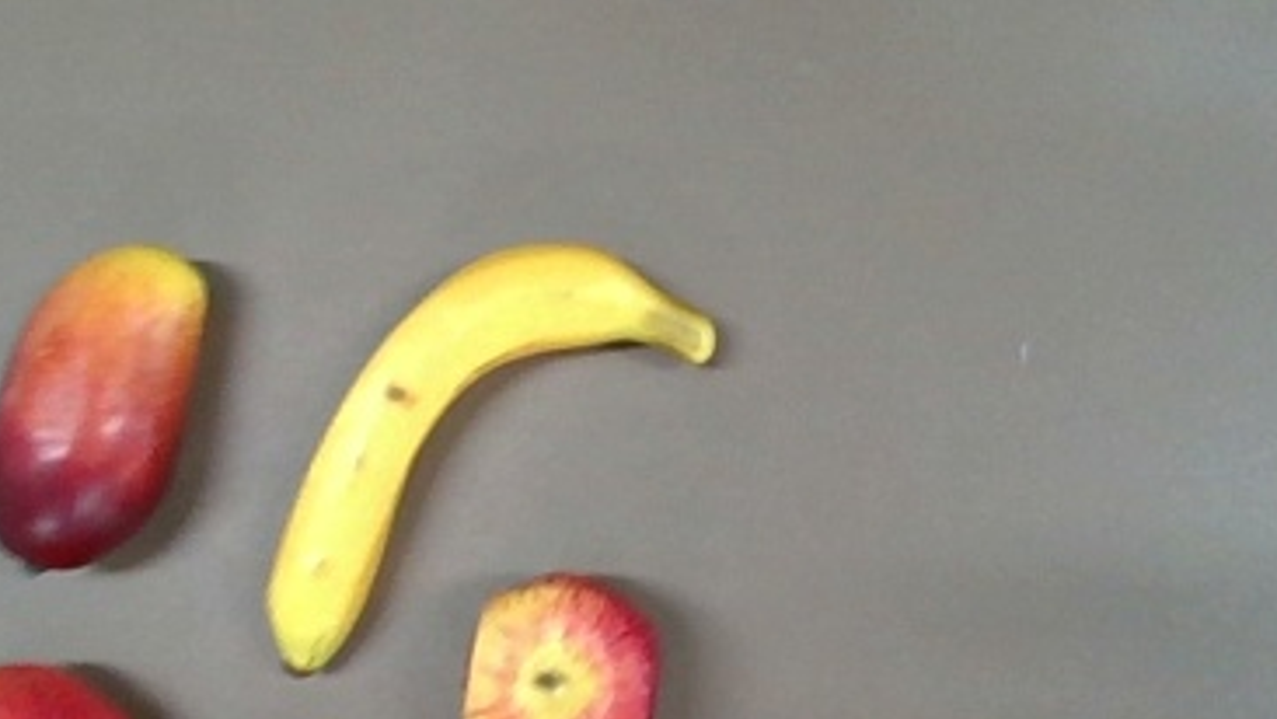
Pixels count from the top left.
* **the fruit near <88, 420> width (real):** 6.2 centimeters
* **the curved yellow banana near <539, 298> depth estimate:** 46.4 centimeters
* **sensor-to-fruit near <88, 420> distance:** 46.2 centimeters
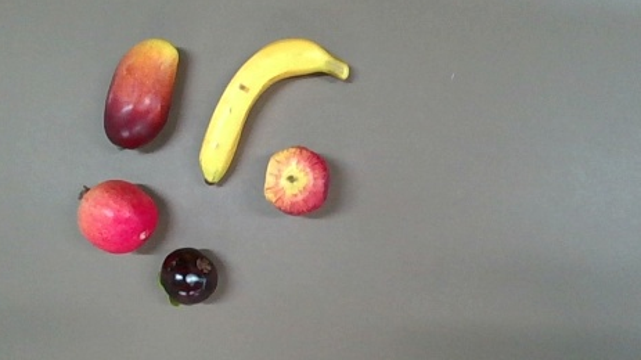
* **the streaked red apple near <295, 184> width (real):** 6.1 centimeters
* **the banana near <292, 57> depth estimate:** 55.2 centimeters
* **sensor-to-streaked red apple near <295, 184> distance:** 52.3 centimeters
